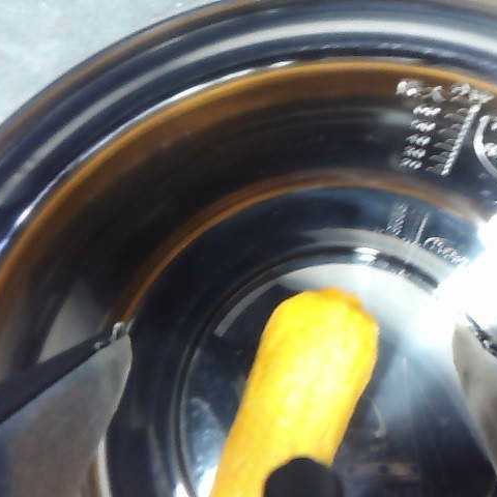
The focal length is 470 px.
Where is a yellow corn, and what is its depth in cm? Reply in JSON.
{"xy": [308, 384], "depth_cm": 14.9}
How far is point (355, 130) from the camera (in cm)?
16.4
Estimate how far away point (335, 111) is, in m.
0.158
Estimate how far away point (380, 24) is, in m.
0.138
